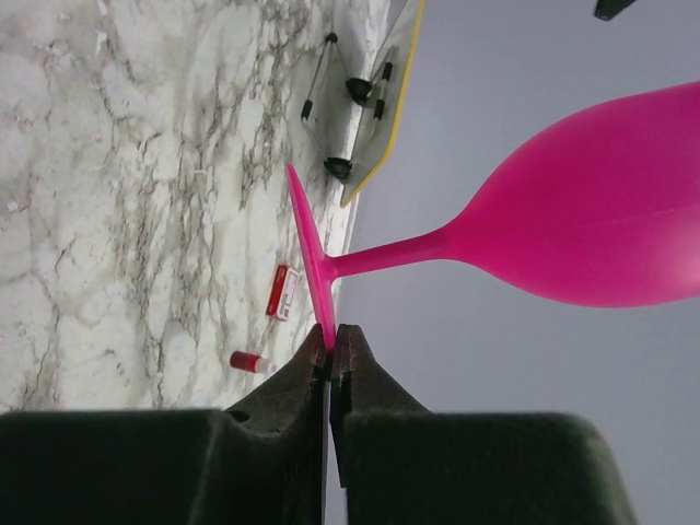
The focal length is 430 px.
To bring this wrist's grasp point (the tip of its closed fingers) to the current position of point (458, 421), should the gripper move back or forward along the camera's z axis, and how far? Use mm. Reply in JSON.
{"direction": "back", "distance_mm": 115}

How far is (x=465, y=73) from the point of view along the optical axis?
2.672 ft

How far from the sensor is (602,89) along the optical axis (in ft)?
2.40

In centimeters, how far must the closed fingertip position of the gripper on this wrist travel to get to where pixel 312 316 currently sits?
55.1

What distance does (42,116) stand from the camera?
26.8 cm

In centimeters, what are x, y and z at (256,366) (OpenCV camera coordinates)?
(-10.7, 11.5, 48.3)

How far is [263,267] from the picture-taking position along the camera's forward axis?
0.54 m

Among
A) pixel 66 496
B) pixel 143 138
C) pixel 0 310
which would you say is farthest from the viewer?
pixel 143 138

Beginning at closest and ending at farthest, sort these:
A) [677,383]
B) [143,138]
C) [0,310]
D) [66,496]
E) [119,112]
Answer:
[66,496] → [0,310] → [119,112] → [143,138] → [677,383]

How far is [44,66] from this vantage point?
0.27 m

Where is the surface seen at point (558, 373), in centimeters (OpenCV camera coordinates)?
(32.6, 17.2, 67.6)

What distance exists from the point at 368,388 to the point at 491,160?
0.76 m

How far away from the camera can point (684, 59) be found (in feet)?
2.29

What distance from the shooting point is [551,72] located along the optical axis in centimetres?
76.3

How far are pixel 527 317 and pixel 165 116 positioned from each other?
60.2 cm

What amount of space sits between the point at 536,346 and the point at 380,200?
0.38m

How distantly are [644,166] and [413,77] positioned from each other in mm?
794

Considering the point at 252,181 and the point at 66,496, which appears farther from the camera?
the point at 252,181

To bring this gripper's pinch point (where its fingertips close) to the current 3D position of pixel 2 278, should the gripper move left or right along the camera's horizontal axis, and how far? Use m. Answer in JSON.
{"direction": "left", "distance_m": 0.206}

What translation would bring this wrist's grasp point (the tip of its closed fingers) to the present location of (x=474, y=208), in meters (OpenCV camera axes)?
(0.050, -0.038, 0.005)

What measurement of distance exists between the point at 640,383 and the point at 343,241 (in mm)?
519

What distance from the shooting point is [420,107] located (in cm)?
83.1

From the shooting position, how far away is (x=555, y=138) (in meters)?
0.15

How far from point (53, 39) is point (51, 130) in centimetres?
5.6

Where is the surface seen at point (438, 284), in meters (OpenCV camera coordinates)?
(0.152, 0.036, 0.761)

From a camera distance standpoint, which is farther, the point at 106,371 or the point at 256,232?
the point at 256,232

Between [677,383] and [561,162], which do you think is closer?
[561,162]
